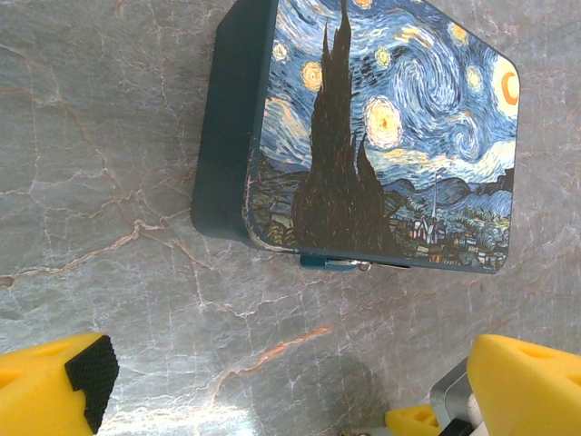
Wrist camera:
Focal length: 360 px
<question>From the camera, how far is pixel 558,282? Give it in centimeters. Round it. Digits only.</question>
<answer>41</answer>
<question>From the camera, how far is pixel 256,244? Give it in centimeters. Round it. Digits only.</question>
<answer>13</answer>
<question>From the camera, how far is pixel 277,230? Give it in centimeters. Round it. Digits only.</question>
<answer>13</answer>
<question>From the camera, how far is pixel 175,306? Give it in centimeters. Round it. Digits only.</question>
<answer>18</answer>
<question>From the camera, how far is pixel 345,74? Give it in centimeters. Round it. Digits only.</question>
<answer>15</answer>
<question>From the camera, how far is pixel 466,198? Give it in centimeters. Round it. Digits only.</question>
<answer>19</answer>
